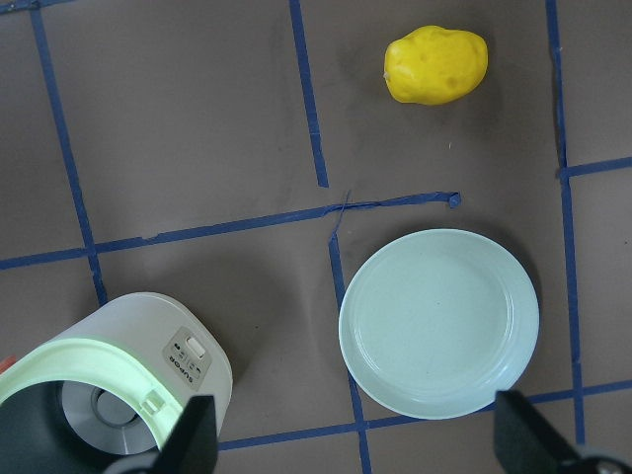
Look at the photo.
how far sideways is the small white button at (x=194, y=347) from the tool tip
In centimeters, please.
12.2 left

What forward advance puts the fingertips level with the small white button at (x=194, y=347), in centimeters? Number only.
23.7

